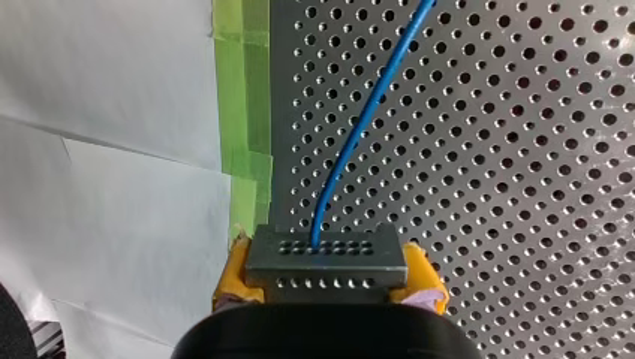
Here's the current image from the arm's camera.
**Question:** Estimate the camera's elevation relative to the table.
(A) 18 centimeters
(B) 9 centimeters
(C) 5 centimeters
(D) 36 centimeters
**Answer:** (D) 36 centimeters

